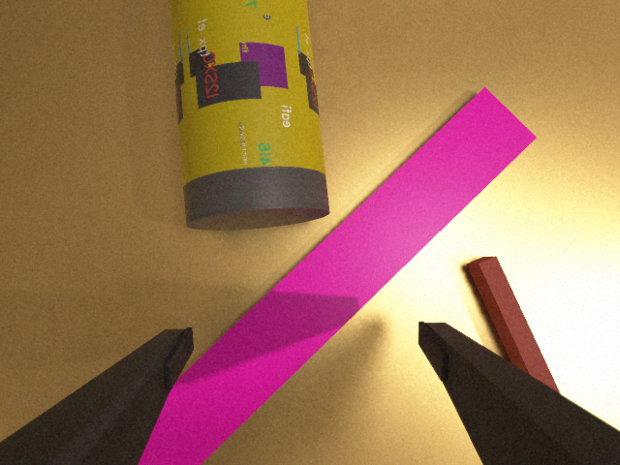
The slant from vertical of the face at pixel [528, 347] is 90°.
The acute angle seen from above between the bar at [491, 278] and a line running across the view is 67°.
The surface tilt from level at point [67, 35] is 0°.
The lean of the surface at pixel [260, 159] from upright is 81°.
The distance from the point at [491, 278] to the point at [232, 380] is 0.13 metres.
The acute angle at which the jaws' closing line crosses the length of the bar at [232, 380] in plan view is 42°.
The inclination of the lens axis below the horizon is 85°.
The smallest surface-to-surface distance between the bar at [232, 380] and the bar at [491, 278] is 0.02 metres.
